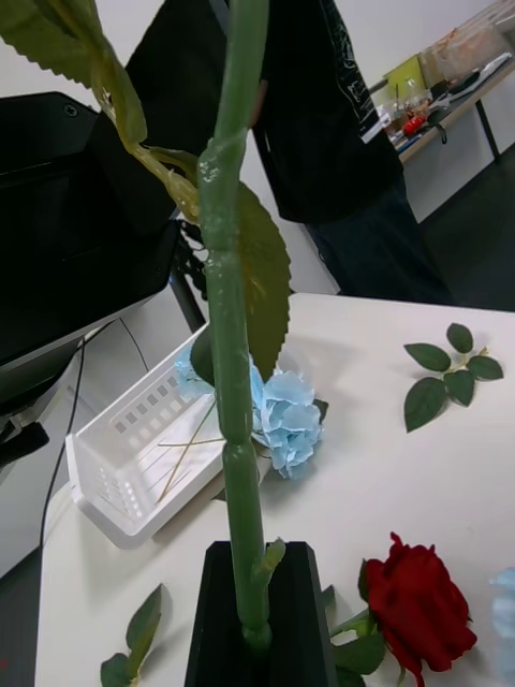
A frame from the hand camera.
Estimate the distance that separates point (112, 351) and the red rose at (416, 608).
2078 millimeters
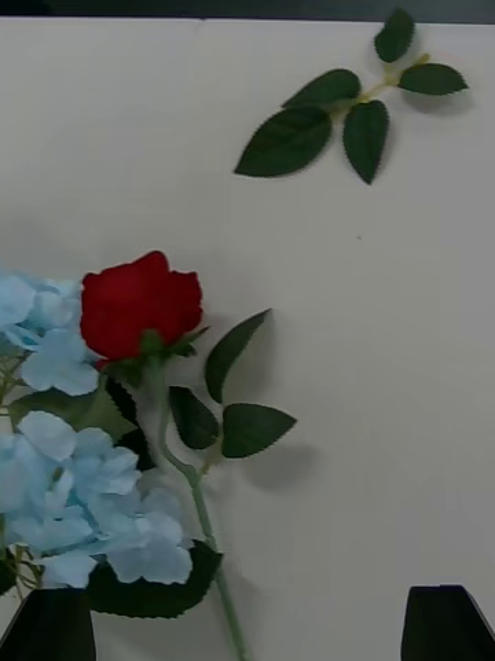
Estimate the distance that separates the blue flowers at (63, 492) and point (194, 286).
149 millimeters
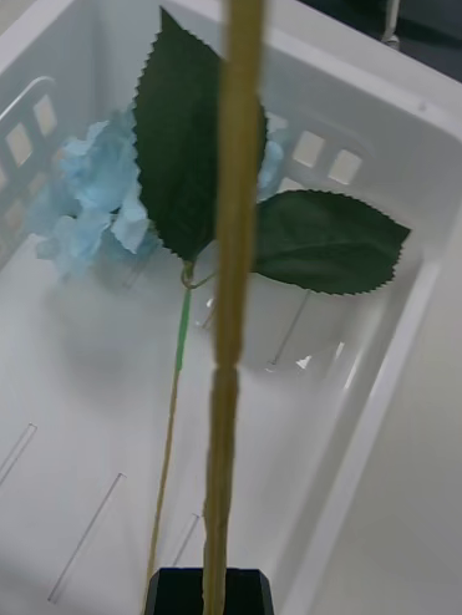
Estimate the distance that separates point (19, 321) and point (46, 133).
115 millimeters
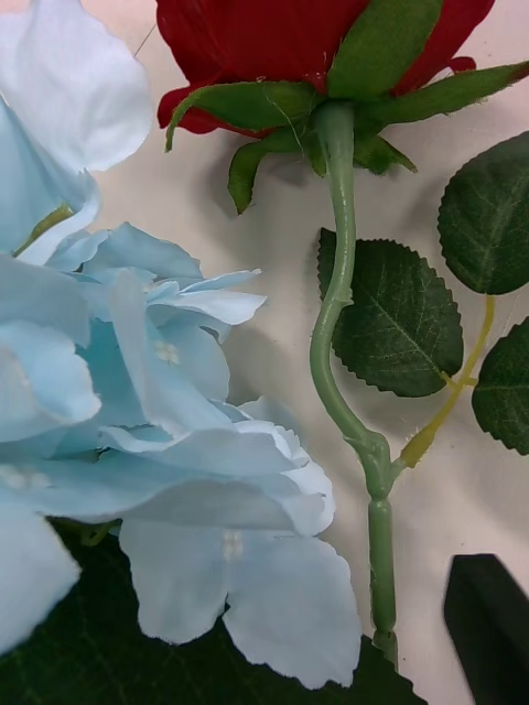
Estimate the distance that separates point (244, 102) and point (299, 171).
41 millimeters
